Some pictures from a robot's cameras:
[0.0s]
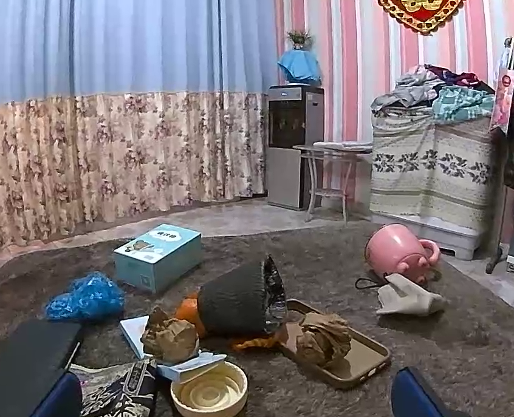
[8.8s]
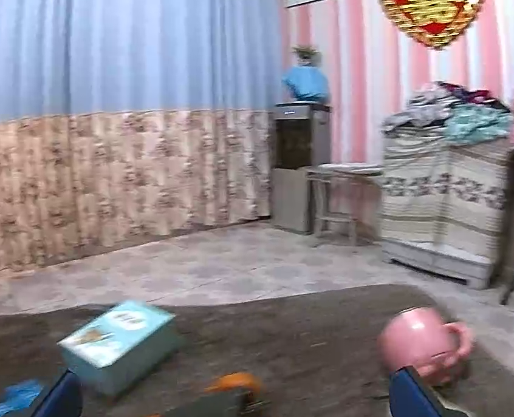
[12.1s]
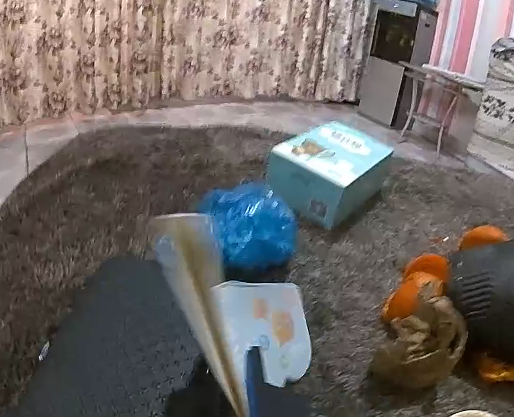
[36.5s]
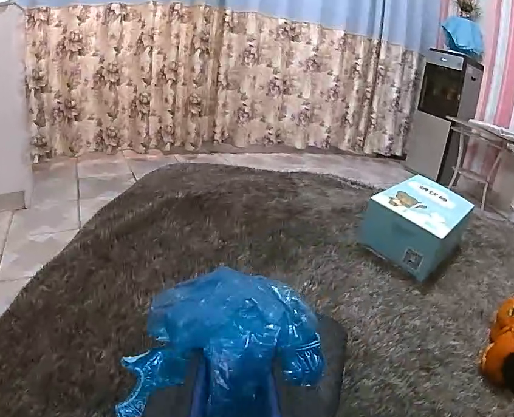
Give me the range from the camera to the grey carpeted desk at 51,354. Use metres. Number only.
0.16

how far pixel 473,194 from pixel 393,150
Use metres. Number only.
0.78

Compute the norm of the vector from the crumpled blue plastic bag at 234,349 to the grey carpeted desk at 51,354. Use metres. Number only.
0.12

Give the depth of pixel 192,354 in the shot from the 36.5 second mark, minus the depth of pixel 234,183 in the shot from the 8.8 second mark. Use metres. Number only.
-2.92

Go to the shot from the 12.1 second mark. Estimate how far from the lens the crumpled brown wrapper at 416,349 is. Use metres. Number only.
0.16

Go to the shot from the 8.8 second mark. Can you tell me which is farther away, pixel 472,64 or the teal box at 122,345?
pixel 472,64

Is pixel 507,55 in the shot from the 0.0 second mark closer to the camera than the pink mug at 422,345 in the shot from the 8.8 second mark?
no

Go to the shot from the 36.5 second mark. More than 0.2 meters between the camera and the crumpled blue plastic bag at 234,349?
no

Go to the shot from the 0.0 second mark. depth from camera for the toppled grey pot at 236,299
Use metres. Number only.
0.34

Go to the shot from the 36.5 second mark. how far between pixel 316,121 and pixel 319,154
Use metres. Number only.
0.25

